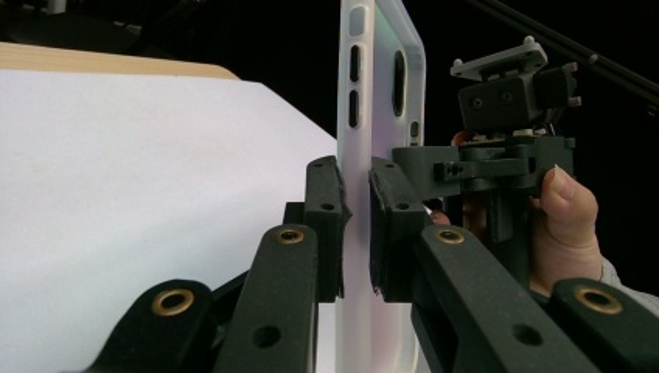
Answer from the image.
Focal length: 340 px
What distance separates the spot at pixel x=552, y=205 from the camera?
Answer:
Around 0.172 m.
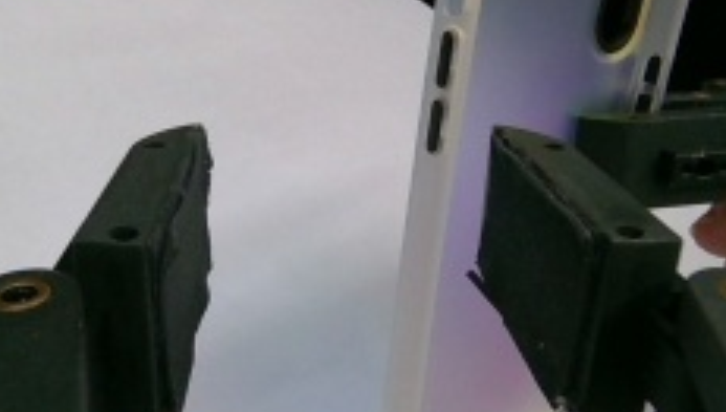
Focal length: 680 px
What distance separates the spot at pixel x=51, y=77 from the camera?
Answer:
Around 0.325 m.
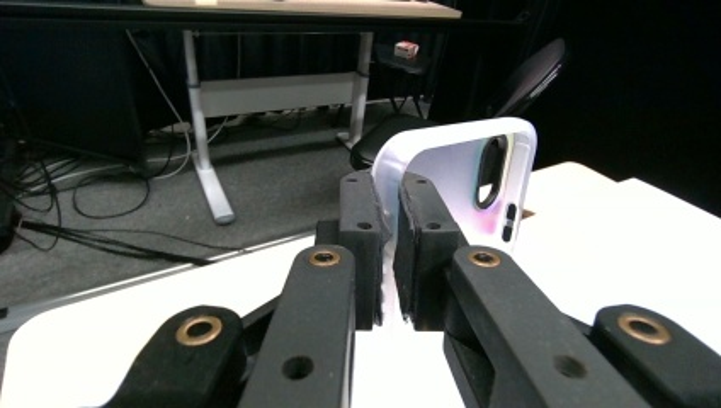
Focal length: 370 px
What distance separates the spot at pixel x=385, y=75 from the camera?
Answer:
Around 2.251 m.
